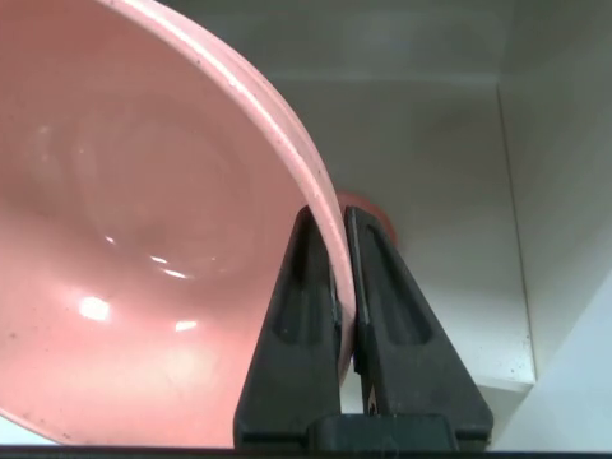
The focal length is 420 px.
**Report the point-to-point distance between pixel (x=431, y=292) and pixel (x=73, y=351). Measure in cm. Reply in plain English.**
The distance is about 33.1 centimetres.

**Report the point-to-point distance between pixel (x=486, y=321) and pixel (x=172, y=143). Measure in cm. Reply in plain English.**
The distance is about 34.1 centimetres.

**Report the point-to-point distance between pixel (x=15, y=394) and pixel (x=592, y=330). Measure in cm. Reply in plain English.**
The distance is about 28.9 centimetres.

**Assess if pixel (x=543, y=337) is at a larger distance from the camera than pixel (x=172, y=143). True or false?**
True

